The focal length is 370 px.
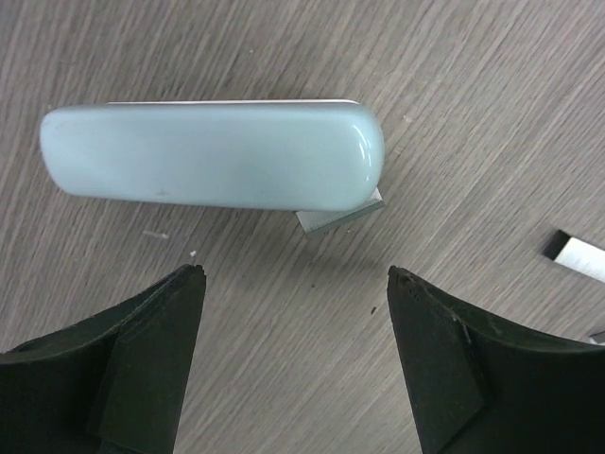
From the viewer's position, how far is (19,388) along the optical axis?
0.169 ft

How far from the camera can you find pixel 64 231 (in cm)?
16.1

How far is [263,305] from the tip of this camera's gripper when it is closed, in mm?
31

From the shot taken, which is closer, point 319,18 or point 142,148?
point 142,148

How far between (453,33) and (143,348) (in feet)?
0.460

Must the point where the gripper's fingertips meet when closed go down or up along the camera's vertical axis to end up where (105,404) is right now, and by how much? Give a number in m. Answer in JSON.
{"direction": "down", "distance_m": 0.017}

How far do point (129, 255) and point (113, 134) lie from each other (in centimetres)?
7.5

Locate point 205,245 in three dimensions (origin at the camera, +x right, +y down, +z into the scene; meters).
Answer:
(-0.042, 0.007, 0.161)

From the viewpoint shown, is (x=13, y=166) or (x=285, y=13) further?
(x=13, y=166)

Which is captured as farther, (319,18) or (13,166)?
(13,166)

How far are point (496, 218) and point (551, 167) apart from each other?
28 millimetres

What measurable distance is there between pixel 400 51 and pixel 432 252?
8.0 cm

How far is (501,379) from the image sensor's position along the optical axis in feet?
0.218

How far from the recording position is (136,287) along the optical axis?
16.9cm

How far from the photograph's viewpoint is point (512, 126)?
139 mm

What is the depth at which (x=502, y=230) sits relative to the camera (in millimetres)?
154

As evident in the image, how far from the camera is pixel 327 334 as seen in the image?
0.174 meters

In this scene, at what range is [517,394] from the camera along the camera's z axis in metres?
0.062

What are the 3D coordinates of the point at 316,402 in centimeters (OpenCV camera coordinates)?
(0.6, 8.8, 18.8)

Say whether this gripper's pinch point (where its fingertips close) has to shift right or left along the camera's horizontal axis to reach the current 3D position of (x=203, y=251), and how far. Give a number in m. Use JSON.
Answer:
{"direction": "left", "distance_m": 0.040}

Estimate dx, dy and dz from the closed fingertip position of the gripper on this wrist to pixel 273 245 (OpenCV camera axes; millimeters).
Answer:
(-9, -11, 10)

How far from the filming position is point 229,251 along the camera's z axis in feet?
0.529

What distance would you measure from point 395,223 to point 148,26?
0.393 ft

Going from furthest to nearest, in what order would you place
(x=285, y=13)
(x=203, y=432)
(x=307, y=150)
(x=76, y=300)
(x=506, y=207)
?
(x=203, y=432)
(x=76, y=300)
(x=506, y=207)
(x=285, y=13)
(x=307, y=150)

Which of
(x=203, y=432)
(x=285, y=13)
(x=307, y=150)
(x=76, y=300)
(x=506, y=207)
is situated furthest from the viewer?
(x=203, y=432)

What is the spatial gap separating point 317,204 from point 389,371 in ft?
0.388

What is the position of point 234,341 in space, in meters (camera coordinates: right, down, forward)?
(-0.033, 0.054, 0.177)
